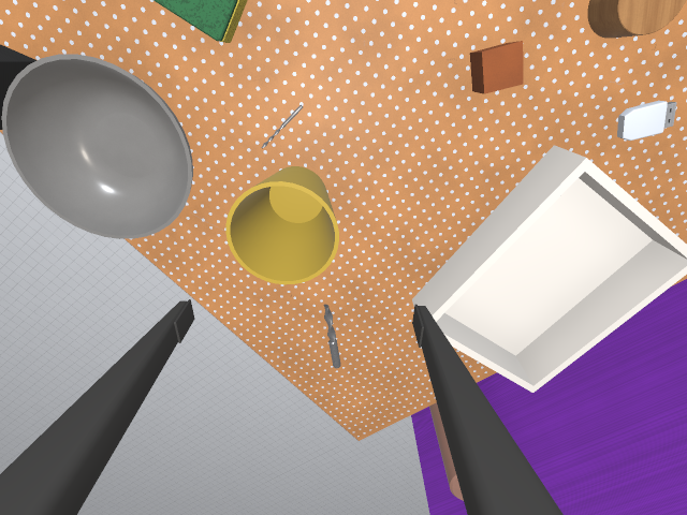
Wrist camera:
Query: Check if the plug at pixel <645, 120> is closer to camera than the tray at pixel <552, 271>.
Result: yes
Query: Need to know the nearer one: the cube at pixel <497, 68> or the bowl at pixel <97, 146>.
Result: the cube
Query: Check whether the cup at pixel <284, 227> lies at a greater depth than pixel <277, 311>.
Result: no
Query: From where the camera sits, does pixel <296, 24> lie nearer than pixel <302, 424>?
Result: yes
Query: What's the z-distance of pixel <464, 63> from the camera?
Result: ~284 mm
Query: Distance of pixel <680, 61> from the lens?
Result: ~283 mm
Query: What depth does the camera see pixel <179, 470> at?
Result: ~1532 mm
